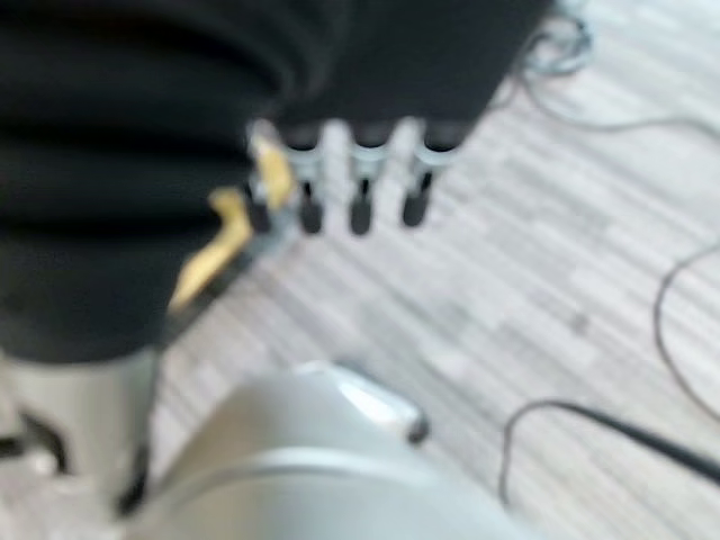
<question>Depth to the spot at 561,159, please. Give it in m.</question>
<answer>0.673</answer>
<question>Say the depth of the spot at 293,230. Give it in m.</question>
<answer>0.706</answer>
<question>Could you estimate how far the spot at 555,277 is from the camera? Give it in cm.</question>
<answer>60.2</answer>
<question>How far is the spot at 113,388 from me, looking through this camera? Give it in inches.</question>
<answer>5.3</answer>
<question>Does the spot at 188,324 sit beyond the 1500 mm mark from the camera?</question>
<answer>No.</answer>
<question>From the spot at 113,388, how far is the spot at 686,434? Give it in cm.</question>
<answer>71.5</answer>
